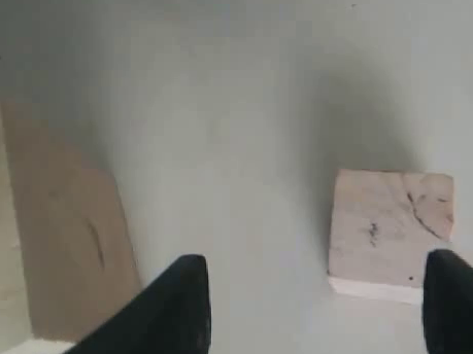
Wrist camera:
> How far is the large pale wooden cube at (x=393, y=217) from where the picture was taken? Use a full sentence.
In this image, the depth of the large pale wooden cube at (x=393, y=217) is roughly 17.4 centimeters.
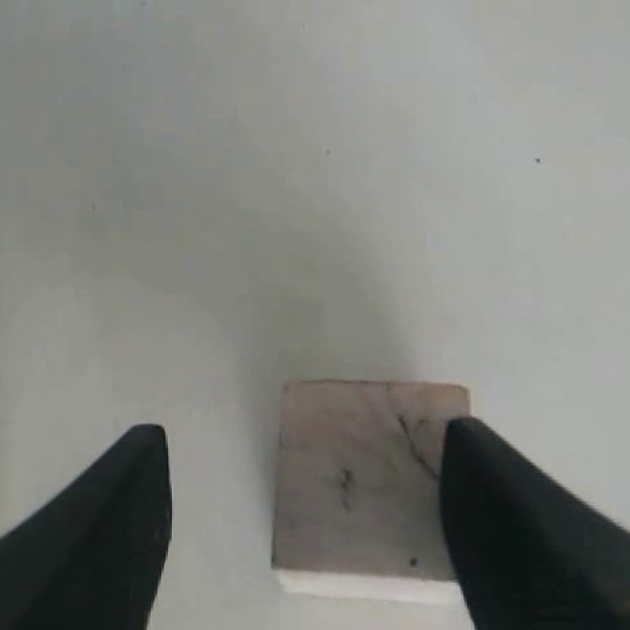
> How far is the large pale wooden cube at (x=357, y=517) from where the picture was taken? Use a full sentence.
In this image, the depth of the large pale wooden cube at (x=357, y=517) is roughly 13.0 centimeters.
